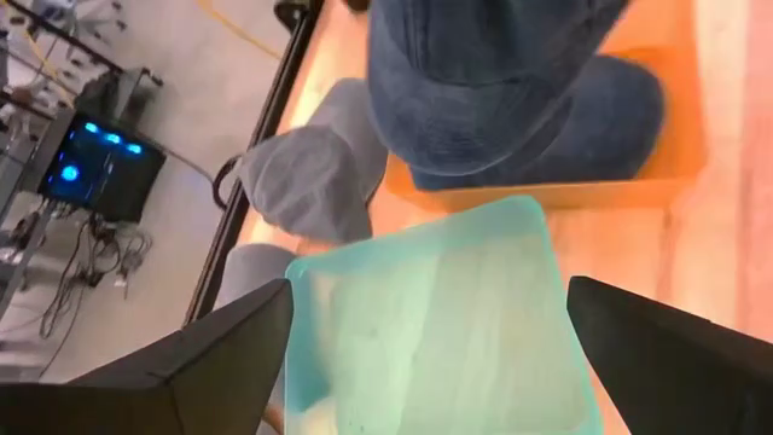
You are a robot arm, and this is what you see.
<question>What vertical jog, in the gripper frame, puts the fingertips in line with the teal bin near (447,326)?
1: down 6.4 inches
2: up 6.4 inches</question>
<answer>1: down 6.4 inches</answer>
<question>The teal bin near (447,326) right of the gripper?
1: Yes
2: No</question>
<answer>1: Yes</answer>
